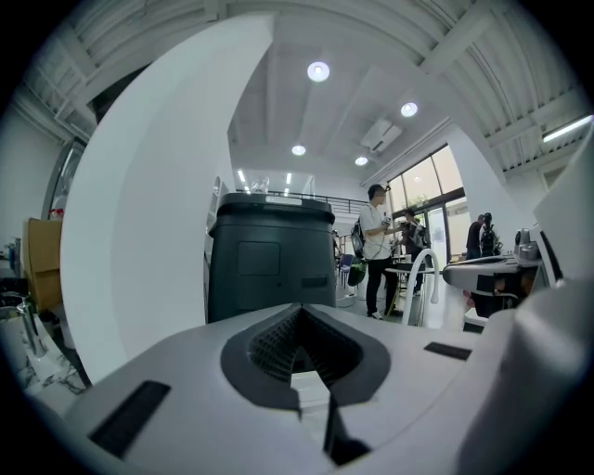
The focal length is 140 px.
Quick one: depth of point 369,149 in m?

4.95

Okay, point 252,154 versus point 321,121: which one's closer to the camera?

point 321,121

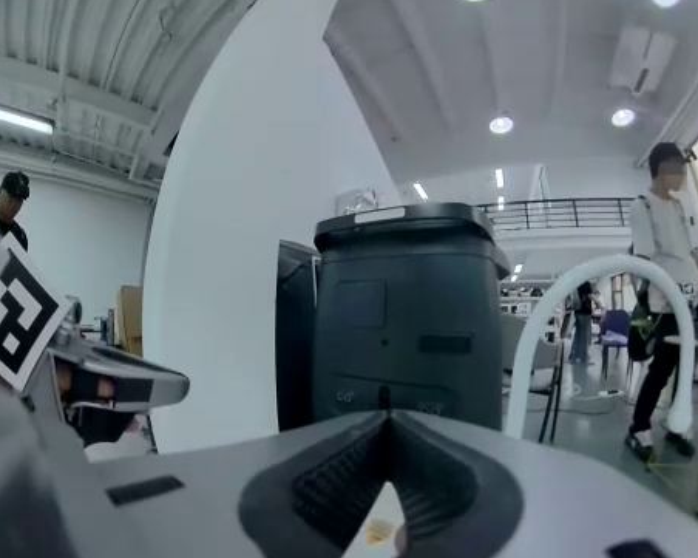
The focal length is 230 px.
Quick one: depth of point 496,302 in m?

0.49

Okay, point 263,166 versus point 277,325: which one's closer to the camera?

point 263,166

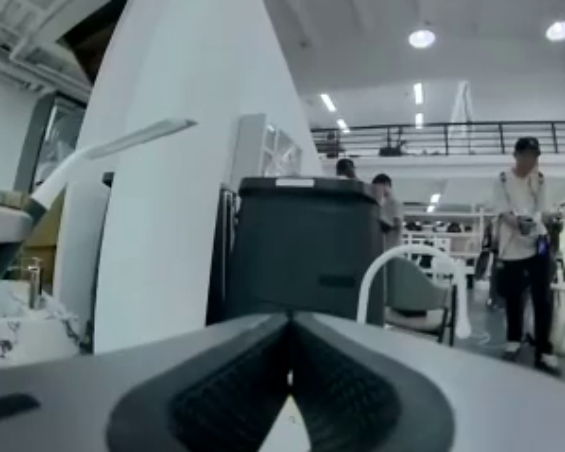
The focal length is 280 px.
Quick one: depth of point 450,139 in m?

5.30

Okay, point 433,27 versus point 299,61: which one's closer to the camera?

point 433,27

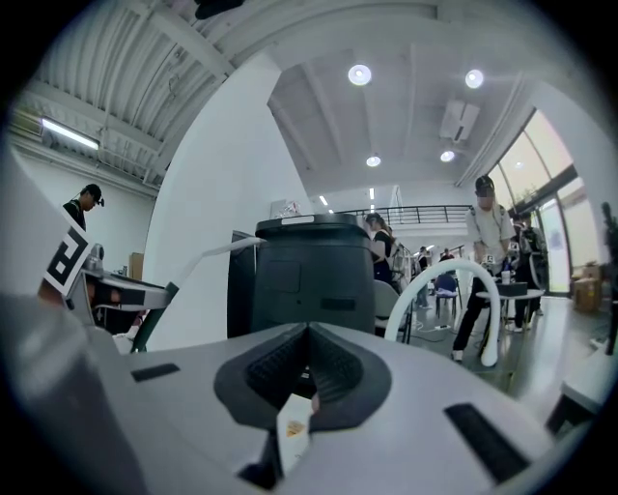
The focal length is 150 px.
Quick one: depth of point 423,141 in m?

3.50

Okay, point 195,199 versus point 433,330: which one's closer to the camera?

point 195,199

